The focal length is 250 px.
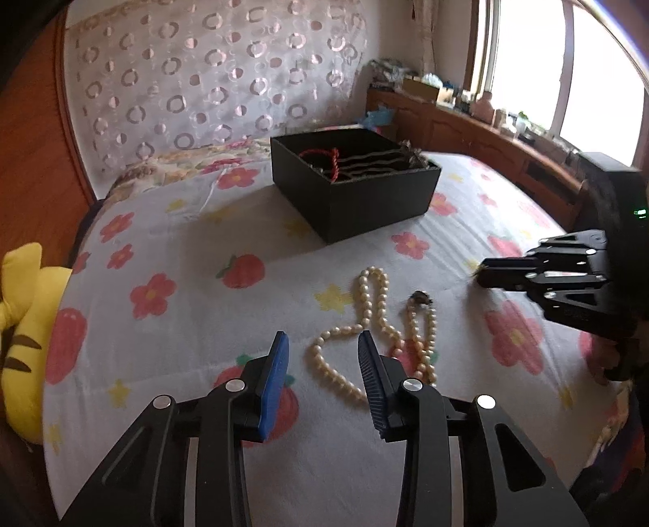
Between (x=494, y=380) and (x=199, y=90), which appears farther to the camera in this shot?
(x=199, y=90)

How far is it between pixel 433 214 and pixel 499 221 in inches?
4.07

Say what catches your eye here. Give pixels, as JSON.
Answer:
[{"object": "pearl necklace", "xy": [367, 324]}]

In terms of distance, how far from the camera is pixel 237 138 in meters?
1.69

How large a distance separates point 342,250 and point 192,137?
1.95m

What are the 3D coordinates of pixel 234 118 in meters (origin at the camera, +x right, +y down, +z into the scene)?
(-0.686, -1.206, 1.555)

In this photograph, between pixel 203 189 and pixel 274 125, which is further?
pixel 274 125

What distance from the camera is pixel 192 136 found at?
1493 millimetres

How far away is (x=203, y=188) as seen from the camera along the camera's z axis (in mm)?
268

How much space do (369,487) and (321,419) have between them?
4.6 centimetres

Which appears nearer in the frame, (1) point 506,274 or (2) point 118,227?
(1) point 506,274

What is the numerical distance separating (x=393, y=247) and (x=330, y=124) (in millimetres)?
2088

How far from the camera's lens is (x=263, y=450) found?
0.10m

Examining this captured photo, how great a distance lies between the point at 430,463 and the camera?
42 mm

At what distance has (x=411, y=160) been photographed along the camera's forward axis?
0.21 m

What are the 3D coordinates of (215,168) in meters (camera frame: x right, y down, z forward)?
(-0.458, -0.455, 0.916)

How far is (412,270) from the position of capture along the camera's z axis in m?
0.19

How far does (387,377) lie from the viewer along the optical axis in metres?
0.08
